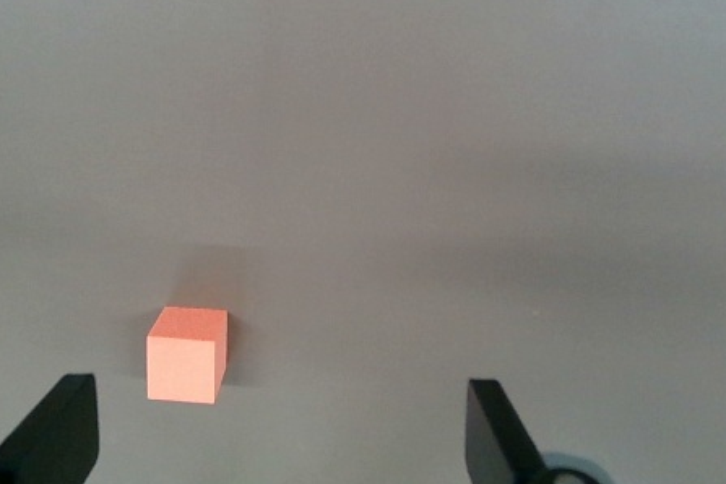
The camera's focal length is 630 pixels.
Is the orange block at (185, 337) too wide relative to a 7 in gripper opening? no
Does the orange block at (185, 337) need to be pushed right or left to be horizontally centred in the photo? right
